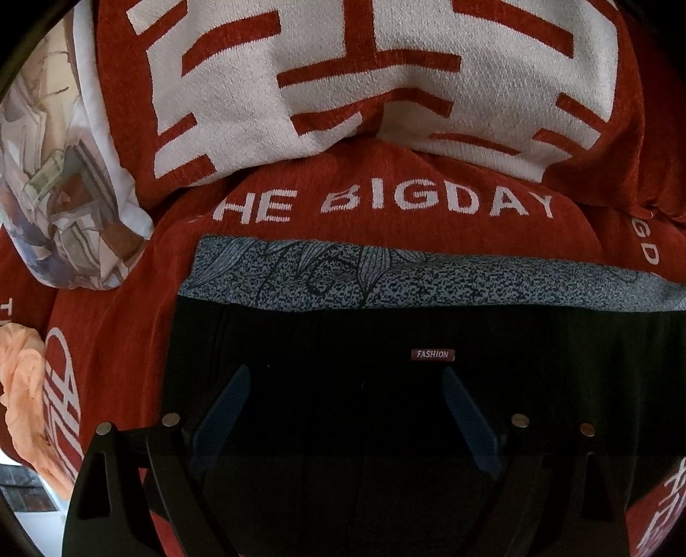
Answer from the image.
viewer distance to the red bedspread at (385,179): 17 cm
Distance (the grey patterned cloth at (429,282), point (386,86)): 11 cm
point (186,319) depth from viewpoint: 13 cm
the grey patterned cloth at (429,282) depth (from camera): 11 cm
point (154,404)–the red bedspread at (385,179) distance: 22 cm
spatial distance point (231,313) to point (474,164): 20 cm
depth to point (449,161): 17 cm
